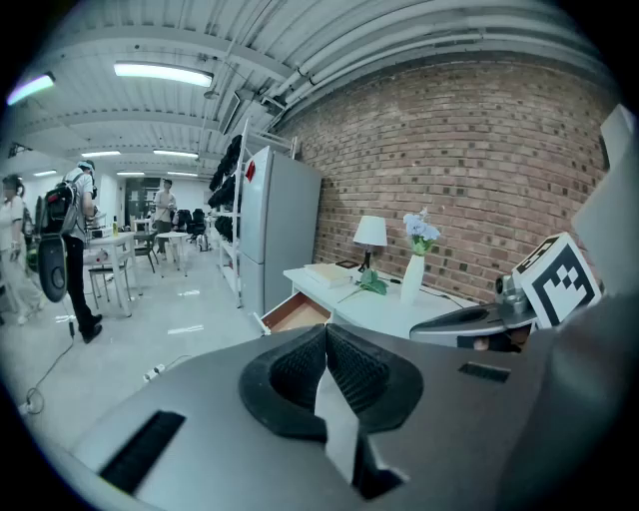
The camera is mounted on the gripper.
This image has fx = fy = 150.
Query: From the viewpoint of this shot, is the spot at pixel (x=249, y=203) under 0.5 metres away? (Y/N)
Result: N
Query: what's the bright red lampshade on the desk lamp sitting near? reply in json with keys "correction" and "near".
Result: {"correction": "the lampshade is white, not bright red", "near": "a vase of flowers"}
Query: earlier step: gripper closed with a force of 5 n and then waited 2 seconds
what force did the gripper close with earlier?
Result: it closed with a force of 5 n.
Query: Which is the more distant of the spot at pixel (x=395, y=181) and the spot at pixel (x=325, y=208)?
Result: The spot at pixel (x=325, y=208)
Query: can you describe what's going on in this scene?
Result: it's a wide fisheye view of a bright indoor workspace, with a gripper in the foreground and a desk with an open drawer, a lamp and a vase of flowers by a brick wall. a tall fridge and a shelf stand next to the desk. a few people are over on the left among tables and chairs.
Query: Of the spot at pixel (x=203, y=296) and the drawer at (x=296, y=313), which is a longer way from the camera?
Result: The spot at pixel (x=203, y=296)
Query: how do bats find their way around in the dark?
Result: most bats use echolocation, making high-pitched calls and listening for the echoes.
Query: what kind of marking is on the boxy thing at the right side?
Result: it has a blocky black and white square pattern, like a fiducial marker.
